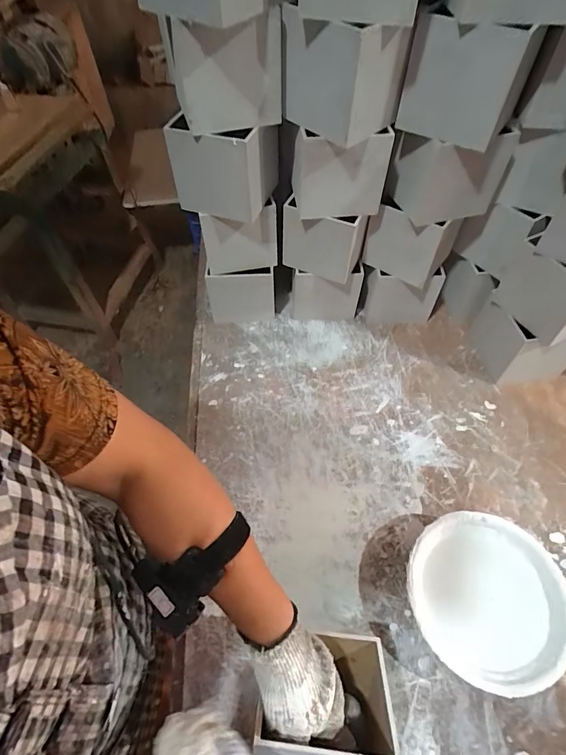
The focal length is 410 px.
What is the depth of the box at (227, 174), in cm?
55.6
